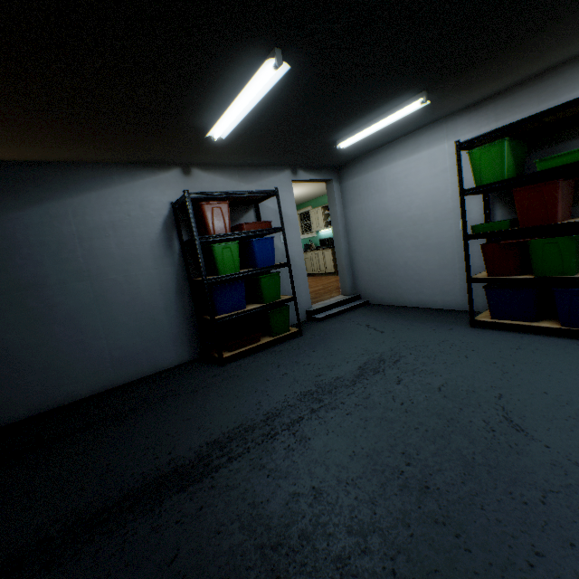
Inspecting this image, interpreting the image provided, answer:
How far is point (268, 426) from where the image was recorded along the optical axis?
2049 millimetres

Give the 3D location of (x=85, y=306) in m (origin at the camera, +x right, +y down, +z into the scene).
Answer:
(-2.20, 0.18, 3.12)

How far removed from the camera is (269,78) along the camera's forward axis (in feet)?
6.52

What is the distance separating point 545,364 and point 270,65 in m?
2.97

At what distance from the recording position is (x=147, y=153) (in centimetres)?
313

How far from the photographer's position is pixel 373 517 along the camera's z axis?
126 cm

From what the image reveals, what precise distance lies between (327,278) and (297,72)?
6605 mm

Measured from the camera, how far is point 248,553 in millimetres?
1200

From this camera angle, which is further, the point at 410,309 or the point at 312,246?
the point at 312,246

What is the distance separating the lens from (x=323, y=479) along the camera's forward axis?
1506mm

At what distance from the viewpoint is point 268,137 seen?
3279 millimetres

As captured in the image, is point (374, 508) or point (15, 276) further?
point (15, 276)

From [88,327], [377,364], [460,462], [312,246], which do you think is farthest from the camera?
[312,246]

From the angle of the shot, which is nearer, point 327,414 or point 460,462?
point 460,462

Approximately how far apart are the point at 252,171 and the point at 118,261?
2.19m

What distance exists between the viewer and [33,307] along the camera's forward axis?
2.88 metres

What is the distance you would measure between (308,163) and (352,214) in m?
1.19

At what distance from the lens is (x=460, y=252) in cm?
378

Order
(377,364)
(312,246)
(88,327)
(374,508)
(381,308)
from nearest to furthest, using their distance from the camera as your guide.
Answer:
(374,508) → (377,364) → (88,327) → (381,308) → (312,246)

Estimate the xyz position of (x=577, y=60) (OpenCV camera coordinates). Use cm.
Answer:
(260, -207, 261)

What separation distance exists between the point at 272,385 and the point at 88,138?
9.14ft

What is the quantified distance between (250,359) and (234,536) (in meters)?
2.17

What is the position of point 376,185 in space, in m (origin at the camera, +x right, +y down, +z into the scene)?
(1.38, -1.64, 4.57)
